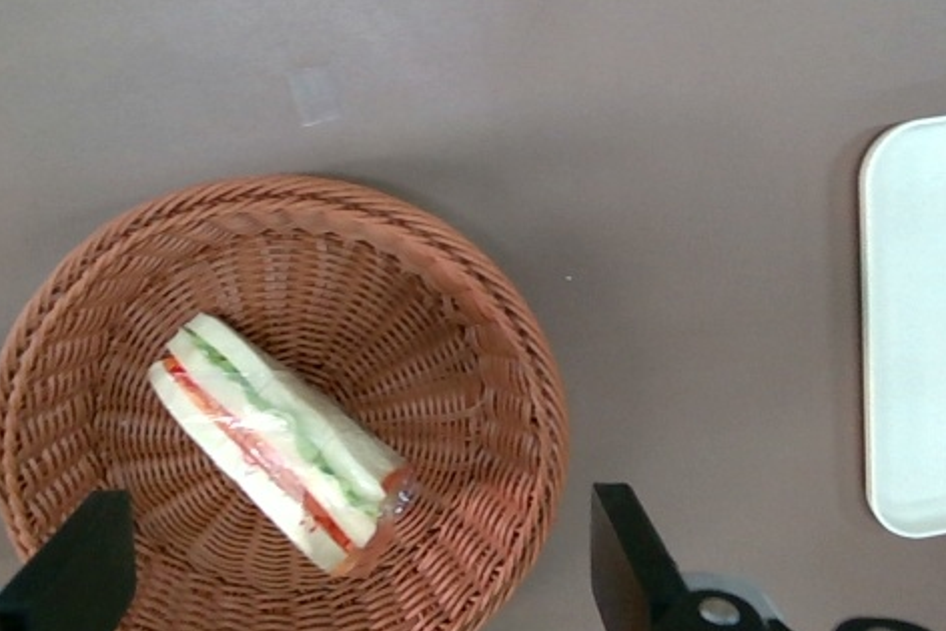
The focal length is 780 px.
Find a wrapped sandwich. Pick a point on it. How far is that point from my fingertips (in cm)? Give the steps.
Where the fingertips would meet: at (357, 463), depth ≈ 16.3 cm
Wrapped sandwich: at (283, 441), depth ≈ 36.2 cm
Ahead = object depth - fingertip depth = 36.2 - 16.3 = 19.9 cm
Right of the fingertips ≈ -4.9 cm
Down from the fingertips ≈ 5.4 cm
Total distance = sqrt(ahead^2 + right^2 + down^2) = sqrt(19.9^2 + (-4.9)^2 + 5.4^2) = 21.2 cm
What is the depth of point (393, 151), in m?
0.433
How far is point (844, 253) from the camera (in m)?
0.460
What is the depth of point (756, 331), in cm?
46.6
